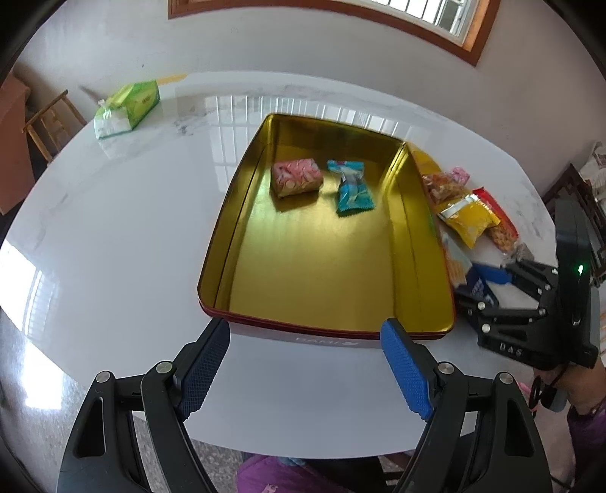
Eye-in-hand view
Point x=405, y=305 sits nineteen centimetres from the camera.
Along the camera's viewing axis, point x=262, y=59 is seventy-eight centimetres out.
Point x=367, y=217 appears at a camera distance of twenty-four centimetres.
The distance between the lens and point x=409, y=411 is fourteen centimetres.
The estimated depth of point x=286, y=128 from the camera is twenty-five centimetres.
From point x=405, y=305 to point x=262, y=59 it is one hundred sixteen centimetres.
